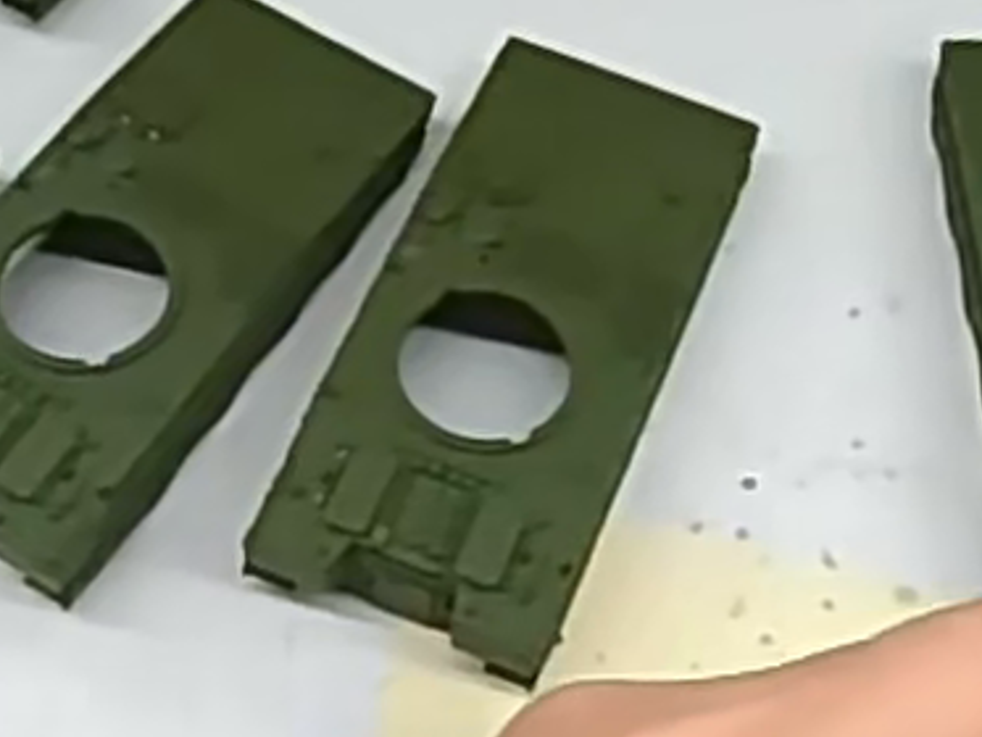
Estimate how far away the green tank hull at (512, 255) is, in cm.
29.7
